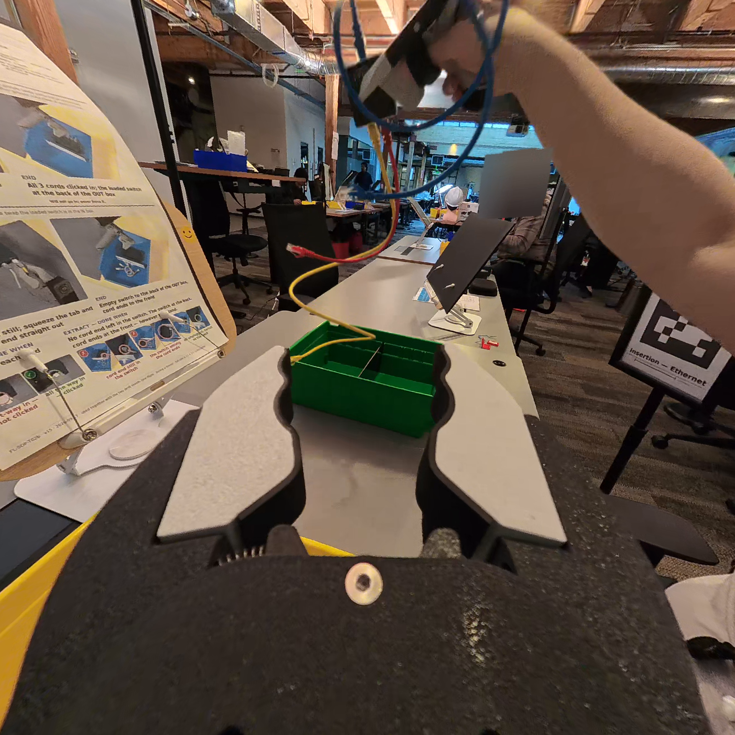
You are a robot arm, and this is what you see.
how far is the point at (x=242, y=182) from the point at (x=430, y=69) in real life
96.3in
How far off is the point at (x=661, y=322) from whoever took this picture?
29.1in
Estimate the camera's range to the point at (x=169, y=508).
2.5in
